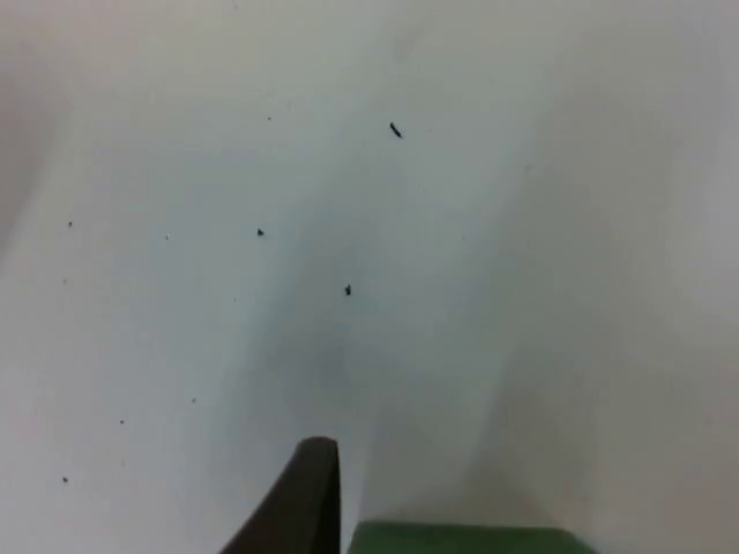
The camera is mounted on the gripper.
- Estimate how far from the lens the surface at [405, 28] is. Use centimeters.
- 19.0 cm.
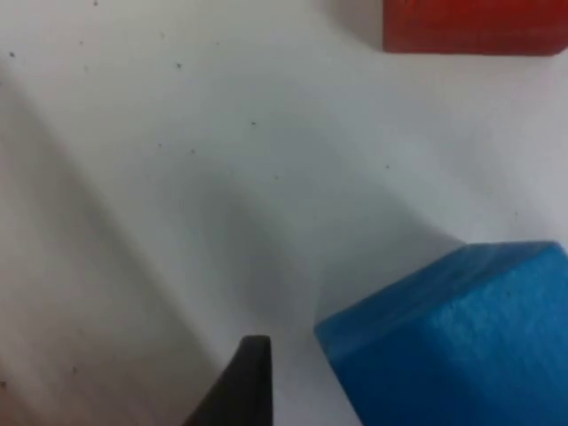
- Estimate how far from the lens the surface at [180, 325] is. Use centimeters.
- 14.7 cm.
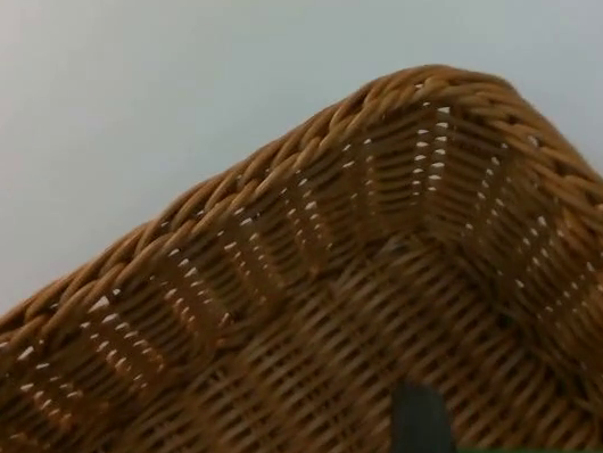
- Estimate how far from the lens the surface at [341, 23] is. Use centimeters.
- 32.3 cm.
